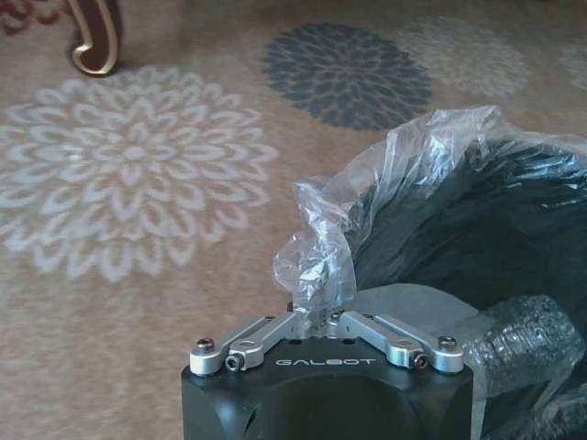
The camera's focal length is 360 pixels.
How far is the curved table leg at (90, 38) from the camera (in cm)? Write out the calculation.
True span ≈ 7.6 cm
Edge pixels: (75, 38), (120, 38)
Apparent span = 120 - 75 = 45 px
Depth = focal length × true span / apparent span = 360 × 7.6 / 45 = 60.8 cm
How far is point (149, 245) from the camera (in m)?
0.49
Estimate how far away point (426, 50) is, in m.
0.87
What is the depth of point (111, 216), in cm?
50.9
